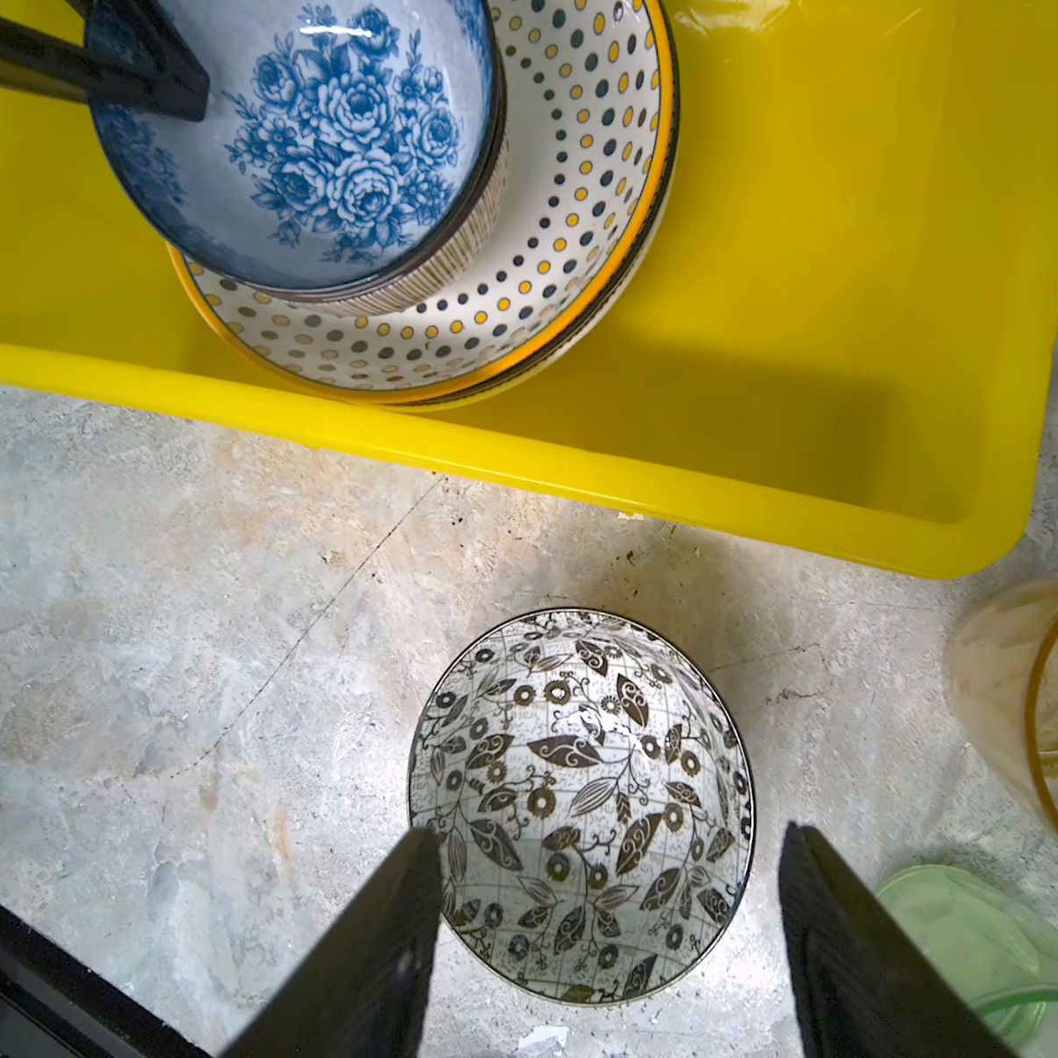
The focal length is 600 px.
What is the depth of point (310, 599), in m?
0.28
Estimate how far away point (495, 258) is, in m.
0.24
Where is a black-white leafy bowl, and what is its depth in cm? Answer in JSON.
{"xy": [580, 784], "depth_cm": 24.4}
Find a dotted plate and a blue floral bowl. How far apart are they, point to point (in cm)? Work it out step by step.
Dotted plate: at (586, 53), depth ~ 23.9 cm
Blue floral bowl: at (328, 189), depth ~ 20.7 cm
Gap in the image plane ~ 11.1 cm
Depth gap = 23.9 - 20.7 = 3.2 cm
Distance = sqrt(gap in the image plane**2 + depth gap**2) = sqrt(11.1**2 + 3.2**2) = 11.6 cm
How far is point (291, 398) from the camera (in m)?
0.18
